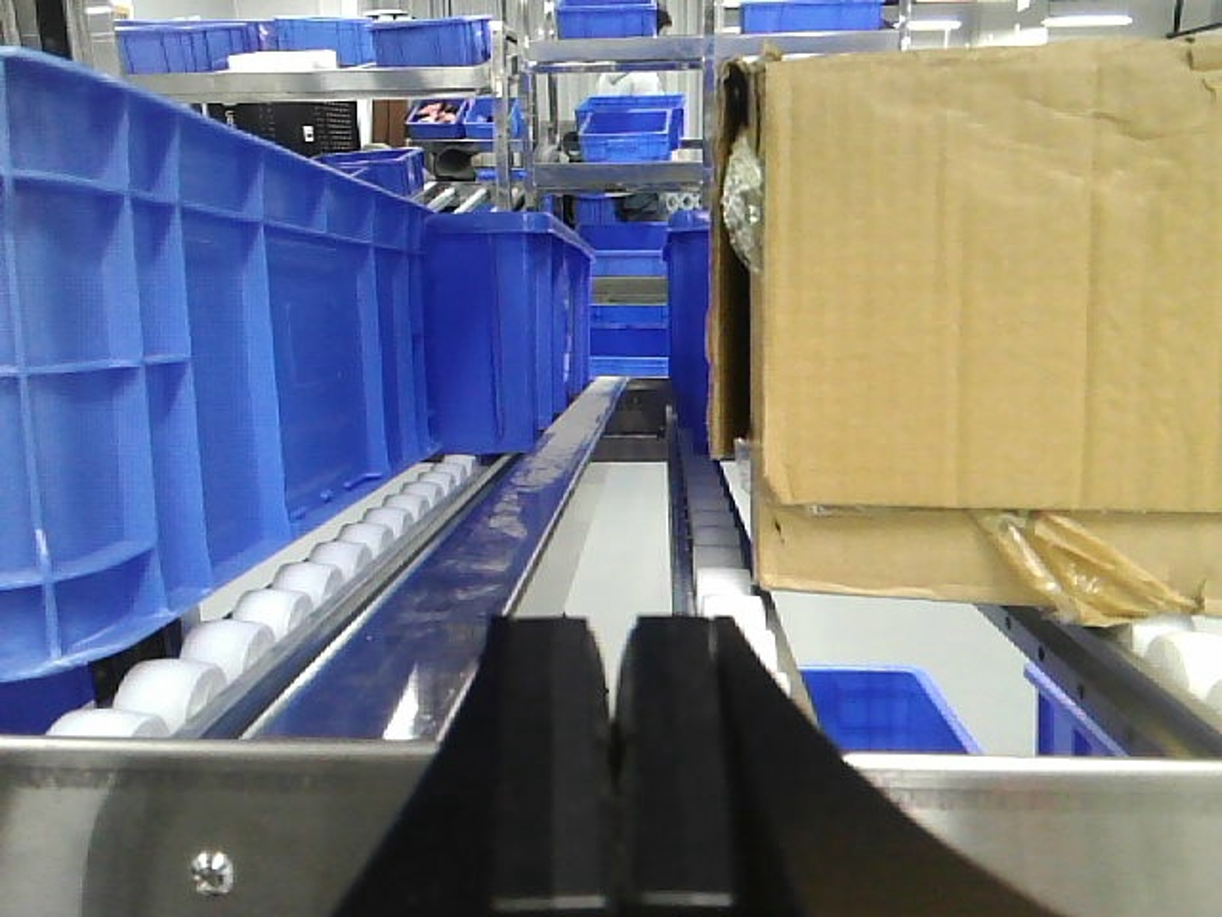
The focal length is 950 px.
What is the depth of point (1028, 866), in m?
0.207
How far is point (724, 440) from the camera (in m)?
0.398
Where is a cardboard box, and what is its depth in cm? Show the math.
Pixel: (974, 285)
Endpoints: (966, 50), (966, 598)
Span in pixels = 598 - 50 = 548 px
Actual span ≈ 19.1 cm
Depth = focal length · actual span / span in pixels = 950 · 19.1 / 548 = 33.1 cm
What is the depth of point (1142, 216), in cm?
32.3
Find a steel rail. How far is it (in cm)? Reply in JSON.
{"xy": [231, 812], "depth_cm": 20.7}
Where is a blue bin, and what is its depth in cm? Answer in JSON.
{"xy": [191, 325], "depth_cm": 32.2}
